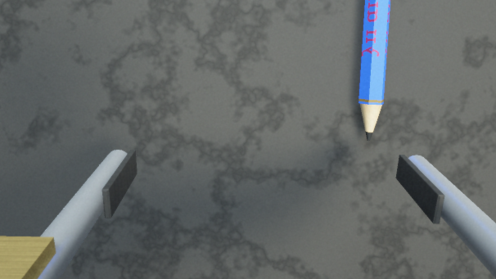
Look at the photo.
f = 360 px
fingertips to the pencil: 80 mm.
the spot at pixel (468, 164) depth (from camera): 167 mm.
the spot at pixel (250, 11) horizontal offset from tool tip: 6 mm to the left.
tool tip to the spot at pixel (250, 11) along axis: 45 mm.
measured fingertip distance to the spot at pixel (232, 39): 60 mm.
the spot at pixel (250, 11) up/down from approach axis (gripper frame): 52 mm up.
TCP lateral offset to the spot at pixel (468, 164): 97 mm to the right.
